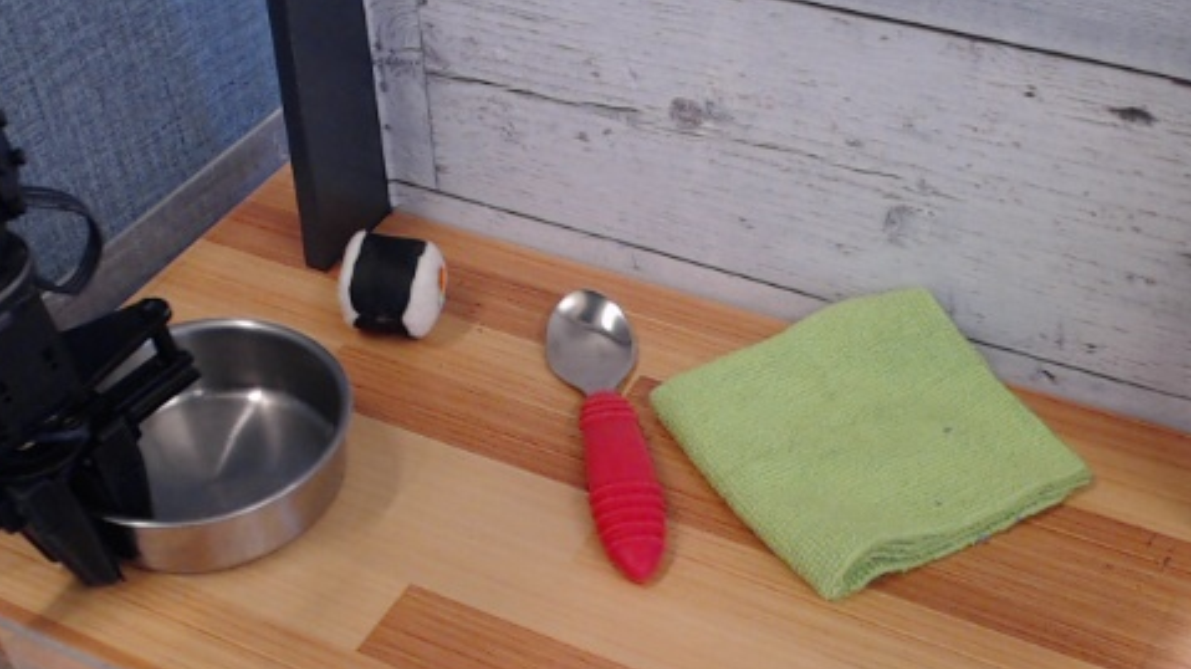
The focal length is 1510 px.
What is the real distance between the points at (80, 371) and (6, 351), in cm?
3.0
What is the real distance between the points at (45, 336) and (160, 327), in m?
0.046
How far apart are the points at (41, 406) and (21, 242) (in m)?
0.047
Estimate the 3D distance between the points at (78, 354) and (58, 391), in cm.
1.9
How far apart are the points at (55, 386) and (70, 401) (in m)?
0.007
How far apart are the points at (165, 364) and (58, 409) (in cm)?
4.4
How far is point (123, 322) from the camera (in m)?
0.451
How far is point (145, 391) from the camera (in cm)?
46.1
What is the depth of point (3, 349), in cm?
40.9
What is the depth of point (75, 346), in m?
0.446
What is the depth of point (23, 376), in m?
0.417
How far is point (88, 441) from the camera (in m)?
0.452
